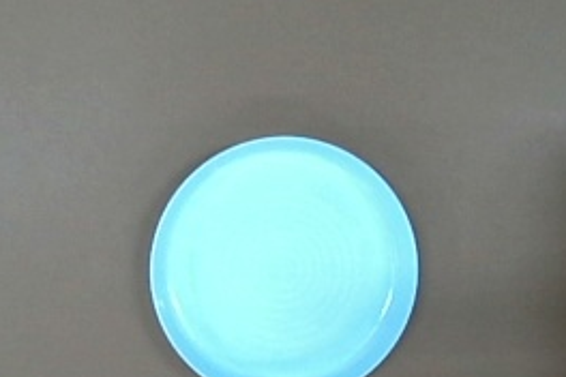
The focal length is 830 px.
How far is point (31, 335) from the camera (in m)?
0.591
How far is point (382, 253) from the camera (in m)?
0.588
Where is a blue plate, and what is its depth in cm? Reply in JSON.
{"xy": [284, 266], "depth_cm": 58.9}
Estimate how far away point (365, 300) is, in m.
0.592
